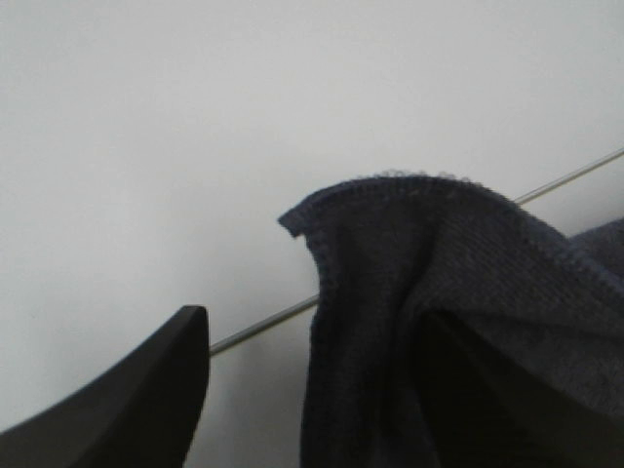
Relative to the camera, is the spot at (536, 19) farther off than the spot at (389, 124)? Yes.
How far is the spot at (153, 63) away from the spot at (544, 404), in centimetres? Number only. 27.1
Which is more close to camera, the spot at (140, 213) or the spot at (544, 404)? spot at (544, 404)
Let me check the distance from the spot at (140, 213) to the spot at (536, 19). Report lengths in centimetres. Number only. 25.8
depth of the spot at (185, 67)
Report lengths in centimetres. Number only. 28.1
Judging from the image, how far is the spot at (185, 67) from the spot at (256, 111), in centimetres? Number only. 5.6
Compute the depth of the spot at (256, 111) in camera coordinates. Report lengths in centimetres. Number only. 26.2
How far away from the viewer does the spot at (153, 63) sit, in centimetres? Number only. 28.3
